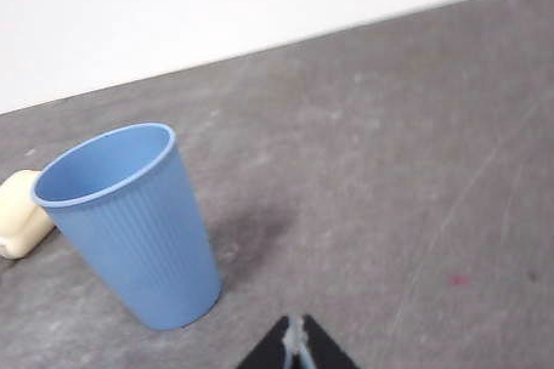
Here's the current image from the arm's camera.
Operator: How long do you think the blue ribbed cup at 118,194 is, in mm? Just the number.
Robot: 120
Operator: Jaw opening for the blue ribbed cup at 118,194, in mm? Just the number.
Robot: 67
